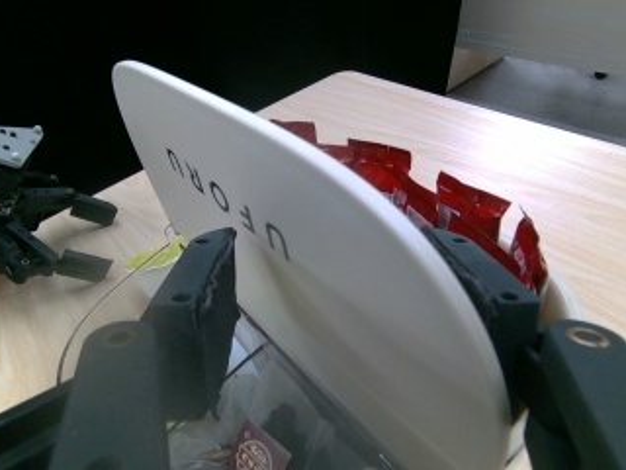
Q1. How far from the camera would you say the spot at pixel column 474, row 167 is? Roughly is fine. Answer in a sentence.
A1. Judging by eye, the spot at pixel column 474, row 167 is 42 centimetres from the camera.

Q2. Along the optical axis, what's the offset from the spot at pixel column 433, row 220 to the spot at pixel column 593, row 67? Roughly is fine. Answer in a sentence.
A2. The distance from the camera to the spot at pixel column 593, row 67 minus the distance to the spot at pixel column 433, row 220 comes out to 132 centimetres.

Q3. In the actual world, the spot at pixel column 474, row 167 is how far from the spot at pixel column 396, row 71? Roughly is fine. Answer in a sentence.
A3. Going straight from the spot at pixel column 474, row 167 to the spot at pixel column 396, row 71 covers 91 centimetres.

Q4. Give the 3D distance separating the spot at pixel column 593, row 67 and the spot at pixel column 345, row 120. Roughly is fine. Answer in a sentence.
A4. Measured point to point, the spot at pixel column 593, row 67 and the spot at pixel column 345, row 120 are 137 centimetres apart.

